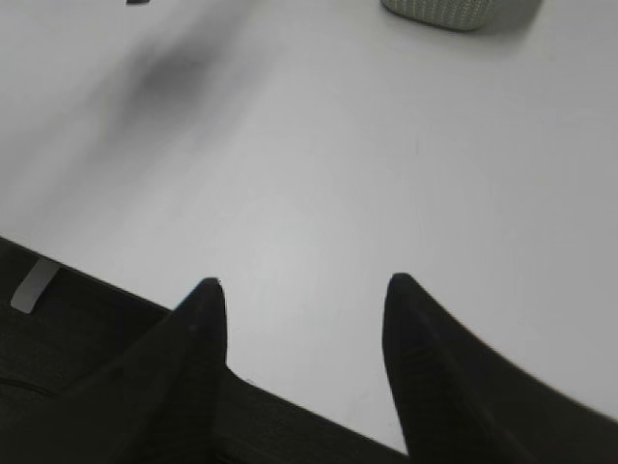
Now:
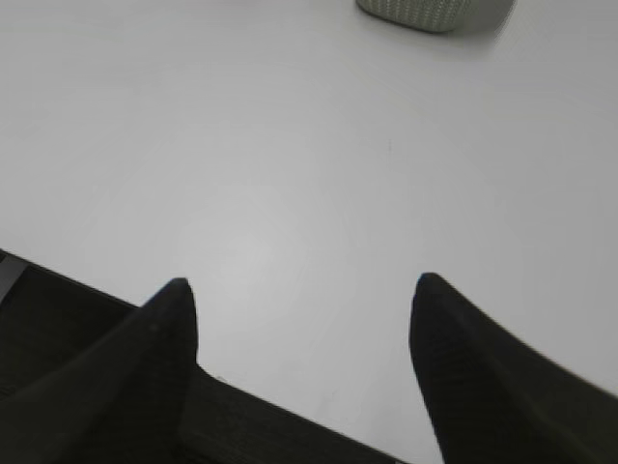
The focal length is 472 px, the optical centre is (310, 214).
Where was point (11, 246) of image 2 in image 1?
[45, 247]
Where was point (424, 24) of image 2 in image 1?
[450, 23]
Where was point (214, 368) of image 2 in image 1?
[241, 370]
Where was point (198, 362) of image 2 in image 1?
[226, 362]
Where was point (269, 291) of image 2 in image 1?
[295, 293]
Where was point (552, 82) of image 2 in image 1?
[585, 80]
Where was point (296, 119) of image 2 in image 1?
[322, 121]
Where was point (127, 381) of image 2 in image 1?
on the gripper
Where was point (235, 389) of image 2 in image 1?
[261, 390]
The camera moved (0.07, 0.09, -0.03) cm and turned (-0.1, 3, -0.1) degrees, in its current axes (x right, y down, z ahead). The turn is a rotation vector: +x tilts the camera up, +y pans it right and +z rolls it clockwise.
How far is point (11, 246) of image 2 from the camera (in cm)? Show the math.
Same point in image 1: (45, 247)
Lens distortion: small
With the camera's turn undone = (45, 247) rotated by (0.1, -3, 0.1) degrees = (11, 247)
Parallax in y = 247 - 246 = 1 px, too small to triangulate
Depth ~ 37.3 cm
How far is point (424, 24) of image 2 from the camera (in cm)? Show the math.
Same point in image 1: (450, 23)
Lens distortion: small
With the camera's turn undone = (450, 23) rotated by (0.1, -3, 0.1) degrees = (424, 25)
Parallax in y = 25 - 24 = 1 px, too small to triangulate
Depth ~ 48.5 cm
